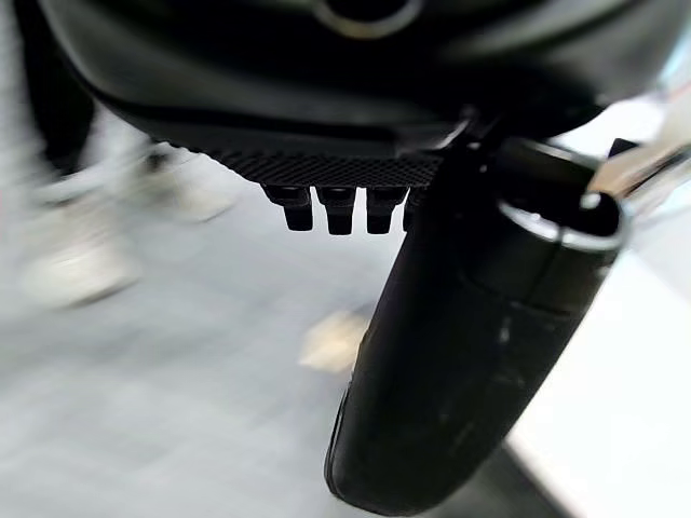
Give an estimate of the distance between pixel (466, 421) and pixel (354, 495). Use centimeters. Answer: around 4.1 centimeters
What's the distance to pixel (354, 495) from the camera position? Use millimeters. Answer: around 83 millimeters
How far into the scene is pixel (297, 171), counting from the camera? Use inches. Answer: around 3.1 inches
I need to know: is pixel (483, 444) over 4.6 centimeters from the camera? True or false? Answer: true
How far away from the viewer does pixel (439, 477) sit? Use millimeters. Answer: around 71 millimeters
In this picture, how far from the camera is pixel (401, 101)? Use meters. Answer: around 0.050 meters
